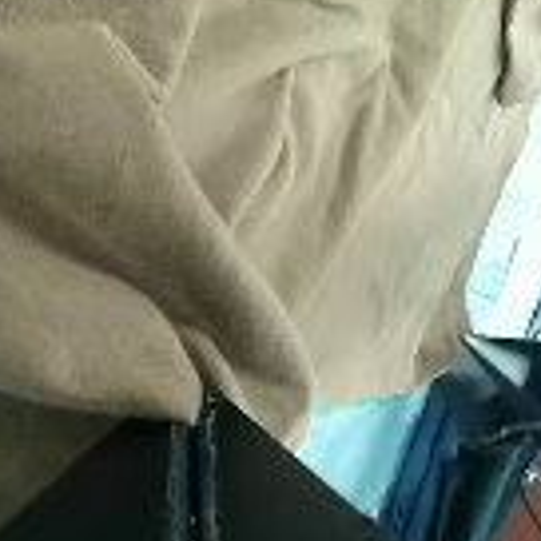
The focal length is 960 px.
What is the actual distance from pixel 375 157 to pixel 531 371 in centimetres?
38.8

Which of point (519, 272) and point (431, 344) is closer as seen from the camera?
point (431, 344)

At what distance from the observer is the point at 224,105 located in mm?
283

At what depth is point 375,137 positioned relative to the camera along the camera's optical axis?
0.390m

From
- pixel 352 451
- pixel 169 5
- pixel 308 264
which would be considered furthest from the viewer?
pixel 352 451

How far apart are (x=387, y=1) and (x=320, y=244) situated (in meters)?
0.097

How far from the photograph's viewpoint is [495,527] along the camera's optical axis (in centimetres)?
85.8

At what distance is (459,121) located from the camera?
527 millimetres

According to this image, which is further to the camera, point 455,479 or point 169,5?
point 455,479

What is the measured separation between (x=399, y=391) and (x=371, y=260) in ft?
0.509

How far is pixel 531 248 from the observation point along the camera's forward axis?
0.951m

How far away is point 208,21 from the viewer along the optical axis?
0.266 metres

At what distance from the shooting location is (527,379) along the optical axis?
72.2 cm

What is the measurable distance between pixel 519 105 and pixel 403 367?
0.181 m

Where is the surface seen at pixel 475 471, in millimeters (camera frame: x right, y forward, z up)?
(169, 802, -166)

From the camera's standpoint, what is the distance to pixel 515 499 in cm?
89.0

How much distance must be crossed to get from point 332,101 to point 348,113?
1.9 centimetres

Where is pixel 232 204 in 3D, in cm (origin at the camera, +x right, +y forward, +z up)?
(-1.2, 29.2, 2.0)

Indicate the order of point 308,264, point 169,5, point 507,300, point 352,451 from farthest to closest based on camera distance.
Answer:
point 507,300 → point 352,451 → point 308,264 → point 169,5

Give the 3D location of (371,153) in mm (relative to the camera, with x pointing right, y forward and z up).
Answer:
(41, 389, 47)

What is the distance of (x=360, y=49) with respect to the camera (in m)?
0.358

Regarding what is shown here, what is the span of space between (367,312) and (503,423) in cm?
27.6

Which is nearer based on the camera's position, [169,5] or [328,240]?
[169,5]
